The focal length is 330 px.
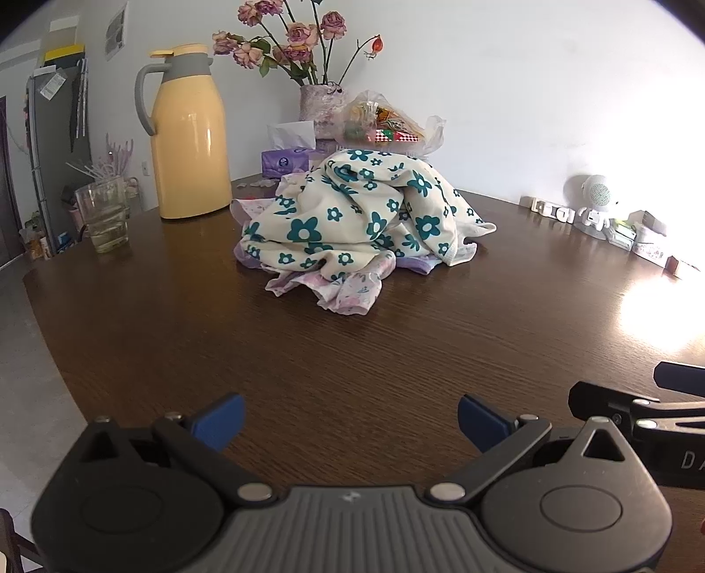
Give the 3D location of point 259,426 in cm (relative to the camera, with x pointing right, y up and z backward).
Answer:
(-5.3, -6.3, -17.7)

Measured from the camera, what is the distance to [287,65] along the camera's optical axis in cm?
64.0

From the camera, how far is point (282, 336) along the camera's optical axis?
0.804 feet

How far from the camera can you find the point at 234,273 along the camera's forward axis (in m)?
0.327

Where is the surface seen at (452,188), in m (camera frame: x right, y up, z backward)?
(0.136, 0.175, -0.405)

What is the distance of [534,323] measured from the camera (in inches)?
10.53

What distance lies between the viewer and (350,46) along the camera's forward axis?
2.104 ft

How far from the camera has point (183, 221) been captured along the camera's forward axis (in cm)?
48.1

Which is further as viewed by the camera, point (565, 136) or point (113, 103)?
point (113, 103)

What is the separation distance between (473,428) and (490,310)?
189 mm

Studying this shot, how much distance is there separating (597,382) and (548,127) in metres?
0.617

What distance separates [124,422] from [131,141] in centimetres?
205.2

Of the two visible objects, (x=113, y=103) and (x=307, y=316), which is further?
(x=113, y=103)

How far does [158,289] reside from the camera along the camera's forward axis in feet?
0.986

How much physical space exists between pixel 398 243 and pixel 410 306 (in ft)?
0.261

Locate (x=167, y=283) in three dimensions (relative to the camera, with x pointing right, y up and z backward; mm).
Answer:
(-199, 38, -311)

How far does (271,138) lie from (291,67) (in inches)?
7.91

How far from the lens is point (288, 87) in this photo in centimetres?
79.9

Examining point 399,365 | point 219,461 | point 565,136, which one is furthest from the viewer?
point 565,136

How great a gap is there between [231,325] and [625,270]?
1.905 ft

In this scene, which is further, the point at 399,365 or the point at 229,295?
the point at 229,295

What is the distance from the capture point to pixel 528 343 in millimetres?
244

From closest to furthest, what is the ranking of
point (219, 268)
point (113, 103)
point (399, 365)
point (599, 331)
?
point (399, 365), point (599, 331), point (219, 268), point (113, 103)
